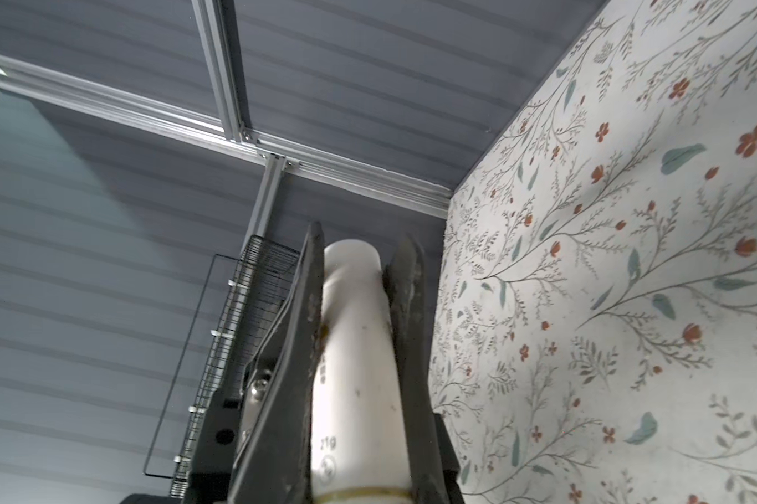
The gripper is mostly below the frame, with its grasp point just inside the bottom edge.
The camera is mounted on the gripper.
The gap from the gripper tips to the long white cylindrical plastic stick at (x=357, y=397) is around 1 inch.
